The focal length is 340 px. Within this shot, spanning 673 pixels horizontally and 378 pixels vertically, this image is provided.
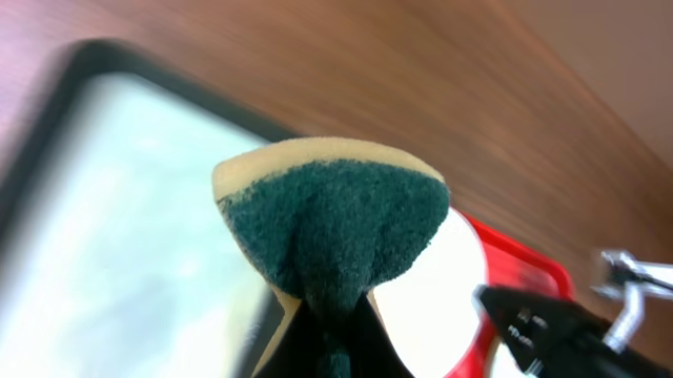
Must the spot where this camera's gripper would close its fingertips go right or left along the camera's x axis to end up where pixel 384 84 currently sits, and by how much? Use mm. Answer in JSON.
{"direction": "right", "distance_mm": 46}

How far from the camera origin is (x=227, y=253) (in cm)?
26.2

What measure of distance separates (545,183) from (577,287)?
0.17m

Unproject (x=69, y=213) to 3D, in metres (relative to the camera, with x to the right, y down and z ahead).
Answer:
(-0.173, 0.015, 0.218)

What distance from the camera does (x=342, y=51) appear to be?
1.023 feet

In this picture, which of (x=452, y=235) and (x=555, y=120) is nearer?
(x=452, y=235)

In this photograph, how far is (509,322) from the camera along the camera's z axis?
30.9 cm

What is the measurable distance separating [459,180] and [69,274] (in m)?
0.35

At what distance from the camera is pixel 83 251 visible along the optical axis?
0.22 metres

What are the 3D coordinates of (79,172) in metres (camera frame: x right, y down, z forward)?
(-0.168, -0.011, 0.220)

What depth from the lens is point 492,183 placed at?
40.3 centimetres

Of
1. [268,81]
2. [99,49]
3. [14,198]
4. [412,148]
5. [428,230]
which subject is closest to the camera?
[428,230]

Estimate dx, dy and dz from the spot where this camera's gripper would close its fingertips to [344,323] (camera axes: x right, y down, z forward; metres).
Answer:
(0.002, -0.003, -0.016)

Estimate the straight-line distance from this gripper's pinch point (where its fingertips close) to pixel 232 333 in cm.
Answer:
20.3

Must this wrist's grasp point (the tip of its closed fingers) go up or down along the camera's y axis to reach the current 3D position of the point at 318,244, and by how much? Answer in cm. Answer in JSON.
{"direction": "up", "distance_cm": 2.2}

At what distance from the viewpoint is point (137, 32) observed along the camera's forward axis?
0.781ft

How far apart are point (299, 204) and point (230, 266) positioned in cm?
21.1

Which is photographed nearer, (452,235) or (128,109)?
(128,109)

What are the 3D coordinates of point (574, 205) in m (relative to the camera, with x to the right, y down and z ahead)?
(0.337, 0.022, 0.481)

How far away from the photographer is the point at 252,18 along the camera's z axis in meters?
0.28

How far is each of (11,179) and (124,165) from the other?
0.06m

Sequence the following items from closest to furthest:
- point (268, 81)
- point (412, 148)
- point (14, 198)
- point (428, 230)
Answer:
point (428, 230), point (14, 198), point (268, 81), point (412, 148)

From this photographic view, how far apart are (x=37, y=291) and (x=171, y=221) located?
0.09 metres

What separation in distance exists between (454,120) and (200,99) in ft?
0.86

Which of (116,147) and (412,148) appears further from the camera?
(412,148)

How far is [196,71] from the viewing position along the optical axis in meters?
0.26

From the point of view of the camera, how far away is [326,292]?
7.7cm
